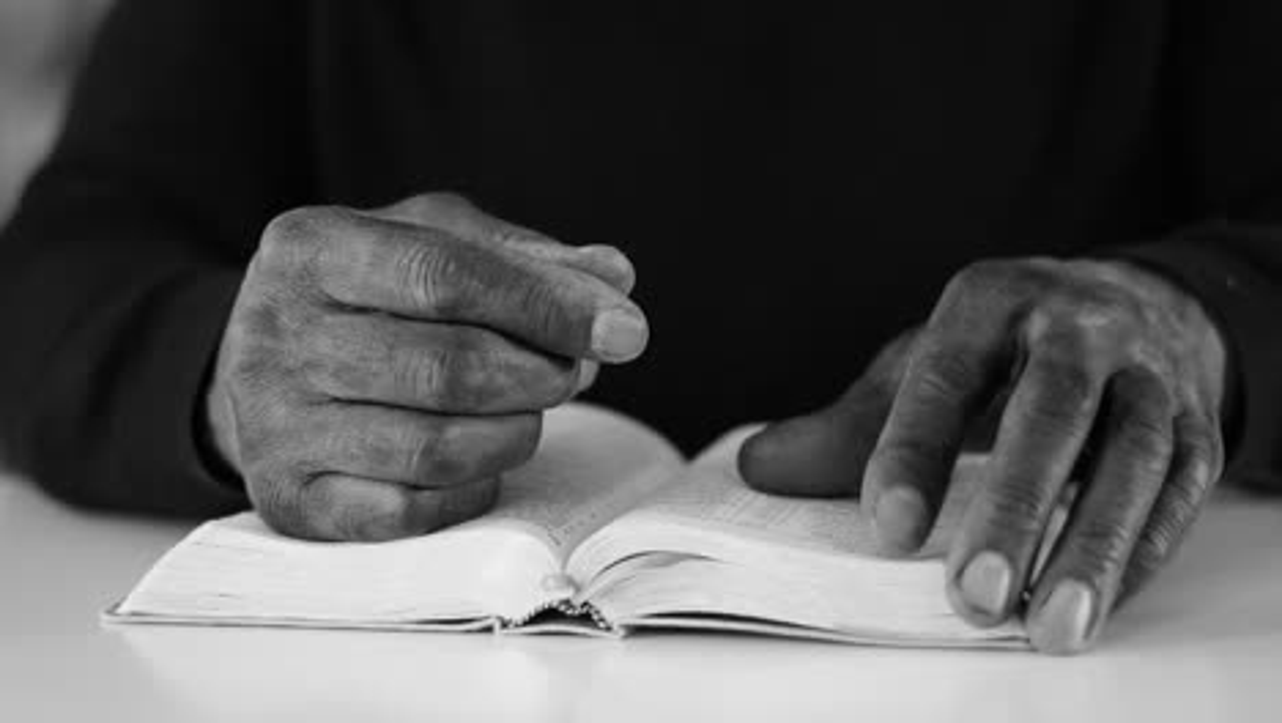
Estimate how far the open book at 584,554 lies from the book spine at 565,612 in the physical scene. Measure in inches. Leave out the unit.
0.7
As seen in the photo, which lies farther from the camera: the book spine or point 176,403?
point 176,403
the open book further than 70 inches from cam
No
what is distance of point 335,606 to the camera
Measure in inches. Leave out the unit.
29.1
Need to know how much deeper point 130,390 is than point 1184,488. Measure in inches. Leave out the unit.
6.7
